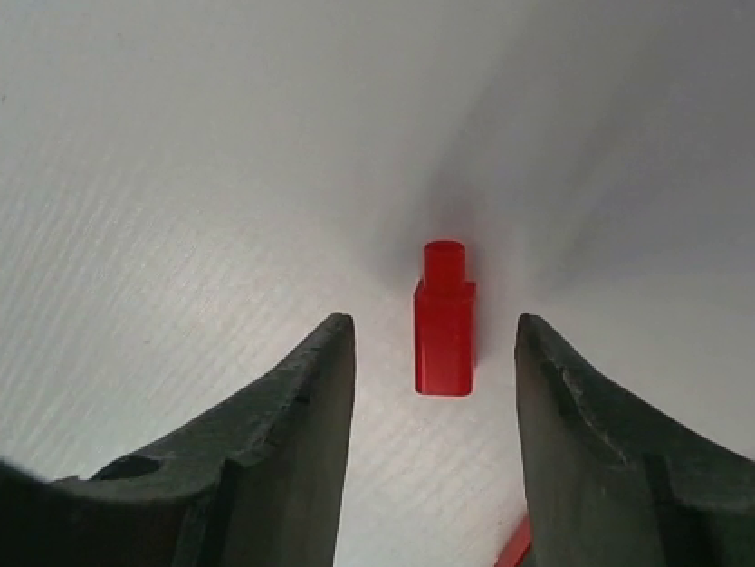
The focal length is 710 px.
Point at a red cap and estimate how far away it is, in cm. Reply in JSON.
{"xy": [442, 305], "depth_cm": 15.3}
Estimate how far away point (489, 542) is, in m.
0.18
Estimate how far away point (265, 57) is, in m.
0.15
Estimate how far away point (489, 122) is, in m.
0.15
